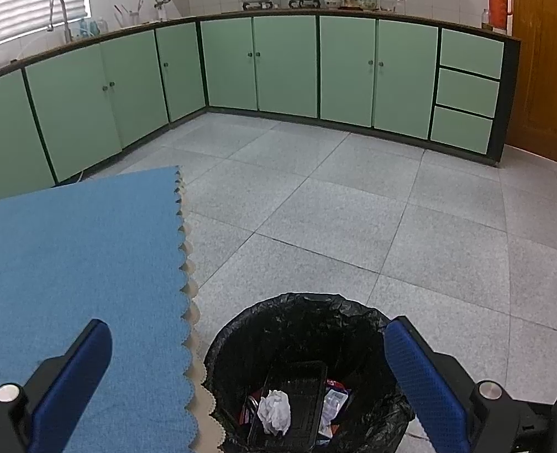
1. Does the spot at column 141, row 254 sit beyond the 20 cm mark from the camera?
yes
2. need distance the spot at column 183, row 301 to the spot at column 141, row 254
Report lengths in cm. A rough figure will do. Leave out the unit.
11
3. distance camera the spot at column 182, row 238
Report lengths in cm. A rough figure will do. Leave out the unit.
45
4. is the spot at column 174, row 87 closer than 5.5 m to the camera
yes
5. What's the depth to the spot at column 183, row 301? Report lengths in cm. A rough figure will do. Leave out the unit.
36
